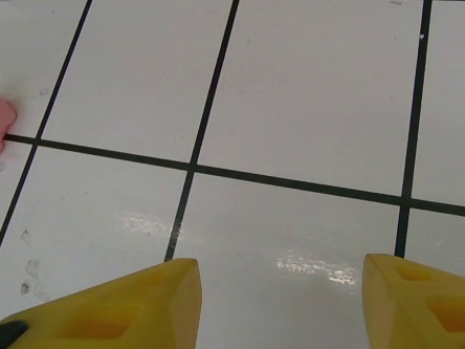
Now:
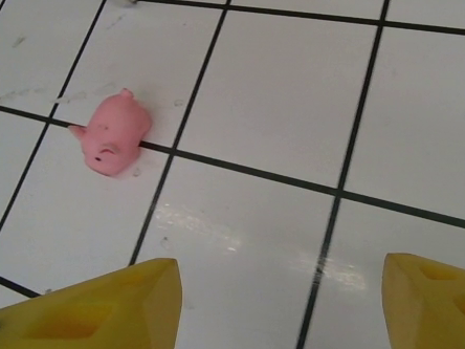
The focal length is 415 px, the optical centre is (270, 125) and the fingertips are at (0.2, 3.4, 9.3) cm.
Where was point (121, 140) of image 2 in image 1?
out of view
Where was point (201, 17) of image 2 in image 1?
[69, 3]
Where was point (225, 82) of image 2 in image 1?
[89, 66]
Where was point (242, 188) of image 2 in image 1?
[101, 171]
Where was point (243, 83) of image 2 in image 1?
[106, 66]
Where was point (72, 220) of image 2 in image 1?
out of view
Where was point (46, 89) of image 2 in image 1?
out of view
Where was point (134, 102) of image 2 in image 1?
out of view
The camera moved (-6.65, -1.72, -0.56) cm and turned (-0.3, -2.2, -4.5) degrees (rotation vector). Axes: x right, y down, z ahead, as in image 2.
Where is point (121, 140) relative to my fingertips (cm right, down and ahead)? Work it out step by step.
Same point in image 1: out of view, so can't triangulate
Depth by eye ~ 23.1 cm
Right of the camera = (x - centre x) * depth / focal length = (121 - 270) * 23.1 / 415 = -8.3 cm
Down from the camera = (y - centre y) * depth / focal length = (140 - 125) * 23.1 / 415 = 0.8 cm
From the fingertips = (right, down, depth) - fingertips = (-8.3, 0.8, 23.1) - (0.2, 3.4, 9.3) = (-8.5, -2.6, 13.8) cm
Is that point where the fingertips would close? no
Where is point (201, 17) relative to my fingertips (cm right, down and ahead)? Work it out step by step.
Same point in image 1: (69, 3)
Lens distortion: small
Corrected for the turn = (69, 3) rotated by (0.3, 2.2, 4.5) degrees = (98, -12)
Shift in x = 98 - 201 = -103 px
Pixels from centre = 98 - 270 = -172 px
Depth = (focal length * move right - pixels from centre * move ahead) / shift = (415 * (-6.65) - (-172) * (-0.56)) / (-103) = (-2759.75 - 96.32) / (-103) = -2856.07 / (-103) = 27.7 cm
Right of the camera = (x - centre x) * depth / focal length = (201 - 270) * 27.7 / 415 = -4.6 cm
Down from the camera = (y - centre y) * depth / focal length = (17 - 125) * 27.7 / 415 = -7.2 cm
From the fingertips = (right, down, depth) - fingertips = (-4.6, -7.2, 27.7) - (0.2, 3.4, 9.3) = (-4.8, -10.6, 18.4) cm
Is that point where the fingertips would close? no
